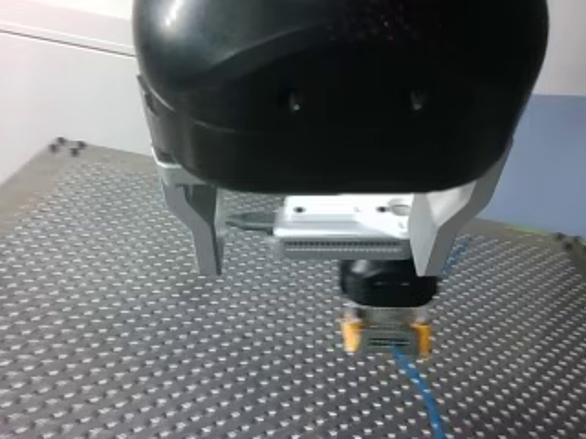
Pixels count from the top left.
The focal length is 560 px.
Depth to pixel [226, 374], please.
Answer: ~0.483 m
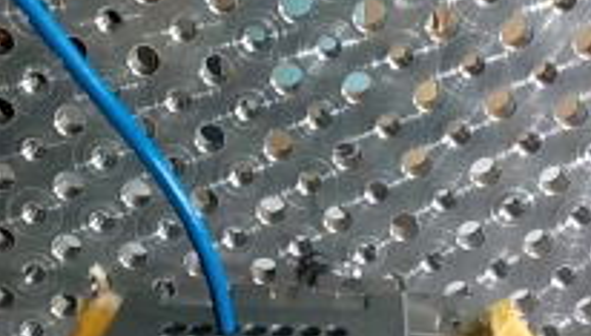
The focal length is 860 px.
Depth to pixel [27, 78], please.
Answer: ~0.244 m
